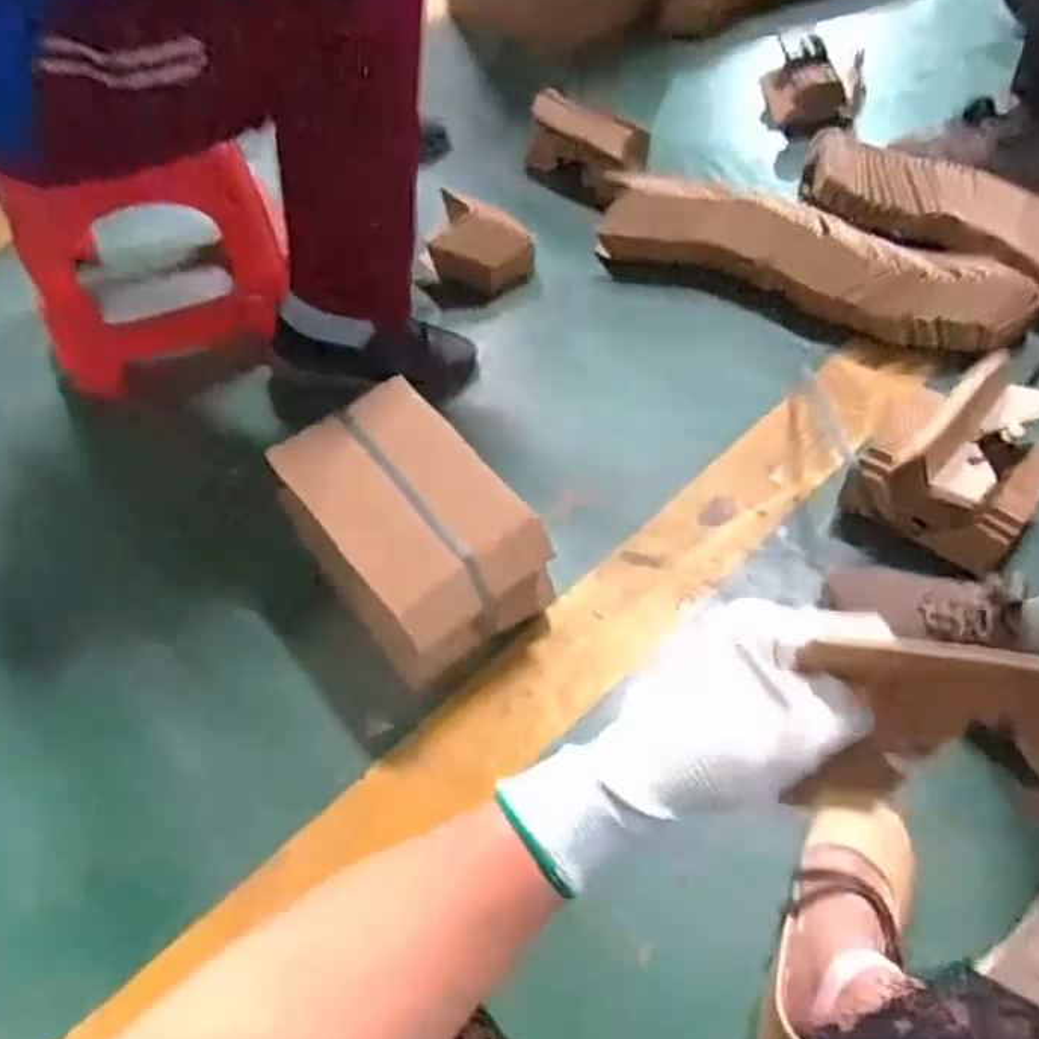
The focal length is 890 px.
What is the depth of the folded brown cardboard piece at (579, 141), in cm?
127.1
